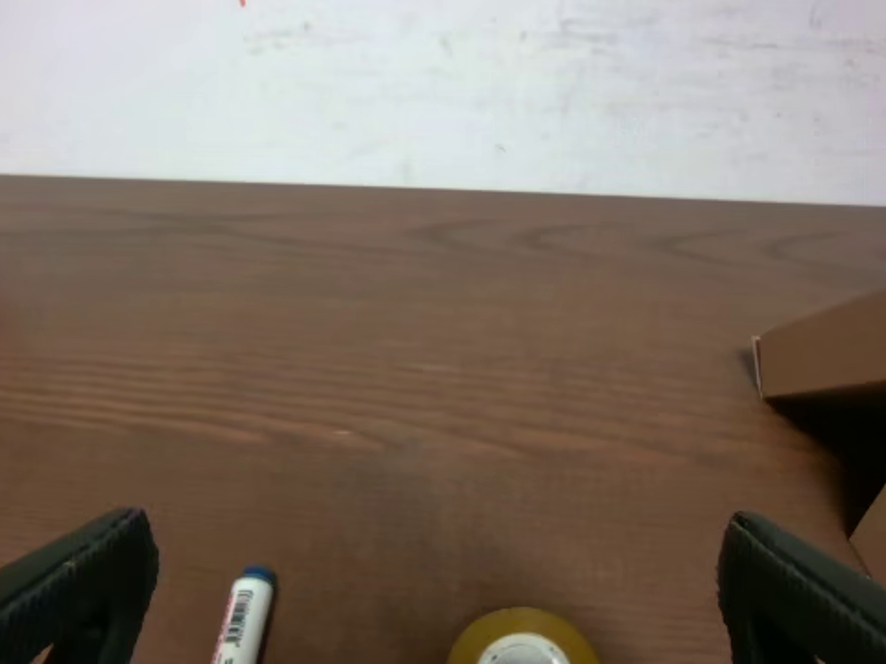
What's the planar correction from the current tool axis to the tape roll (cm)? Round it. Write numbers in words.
right four centimetres / down twelve centimetres
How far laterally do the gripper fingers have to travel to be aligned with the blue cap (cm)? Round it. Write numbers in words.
left seven centimetres
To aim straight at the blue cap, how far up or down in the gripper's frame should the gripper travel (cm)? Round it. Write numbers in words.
down twelve centimetres
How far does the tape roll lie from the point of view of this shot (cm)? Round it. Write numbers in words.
twenty-one centimetres
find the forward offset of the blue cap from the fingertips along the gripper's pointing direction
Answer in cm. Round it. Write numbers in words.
ten centimetres
